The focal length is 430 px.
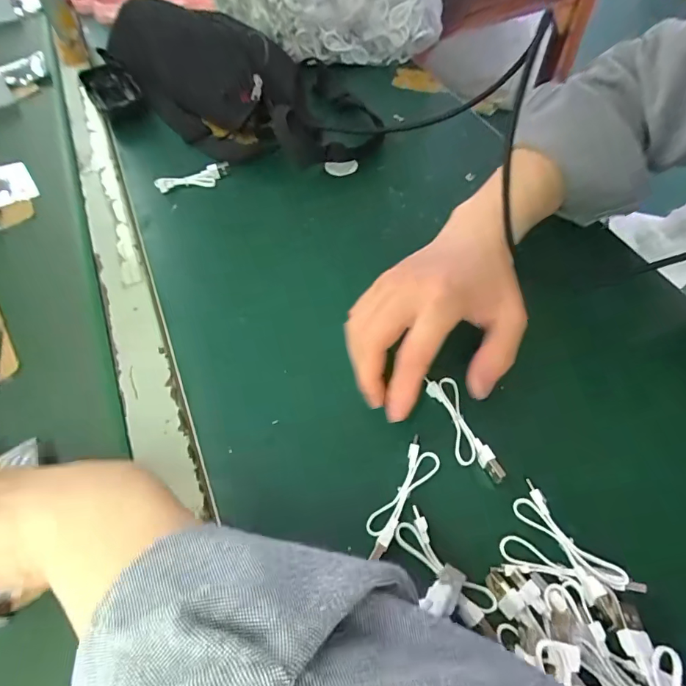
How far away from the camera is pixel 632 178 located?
353 mm

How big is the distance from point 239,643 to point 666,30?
1.515 feet

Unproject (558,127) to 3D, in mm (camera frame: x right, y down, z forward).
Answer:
(171, -171, 340)

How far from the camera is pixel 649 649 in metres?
0.197

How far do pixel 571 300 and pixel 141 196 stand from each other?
0.415 meters

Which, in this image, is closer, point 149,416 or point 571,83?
point 149,416

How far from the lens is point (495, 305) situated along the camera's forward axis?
0.272 m

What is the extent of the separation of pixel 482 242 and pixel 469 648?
8.90 inches

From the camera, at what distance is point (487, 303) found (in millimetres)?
268

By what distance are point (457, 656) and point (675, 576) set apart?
21.4 centimetres

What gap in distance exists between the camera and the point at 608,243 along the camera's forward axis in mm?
373

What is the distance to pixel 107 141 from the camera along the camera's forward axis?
0.483 m

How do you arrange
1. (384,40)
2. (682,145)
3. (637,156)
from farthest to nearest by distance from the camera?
(384,40) → (637,156) → (682,145)

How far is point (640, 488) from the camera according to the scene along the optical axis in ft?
0.935

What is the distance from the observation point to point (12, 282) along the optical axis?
0.385 metres

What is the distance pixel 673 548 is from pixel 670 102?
303 millimetres

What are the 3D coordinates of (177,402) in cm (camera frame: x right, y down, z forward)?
(-12.0, 4.4, 31.3)

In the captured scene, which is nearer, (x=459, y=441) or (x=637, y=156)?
(x=459, y=441)

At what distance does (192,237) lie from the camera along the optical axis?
40.5 centimetres

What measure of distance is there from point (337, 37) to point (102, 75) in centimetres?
29.5

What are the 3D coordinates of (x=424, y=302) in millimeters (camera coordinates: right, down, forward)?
(49, -24, 259)

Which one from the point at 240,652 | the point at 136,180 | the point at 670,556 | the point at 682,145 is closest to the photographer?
the point at 240,652

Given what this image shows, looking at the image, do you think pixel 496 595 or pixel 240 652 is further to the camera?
pixel 496 595
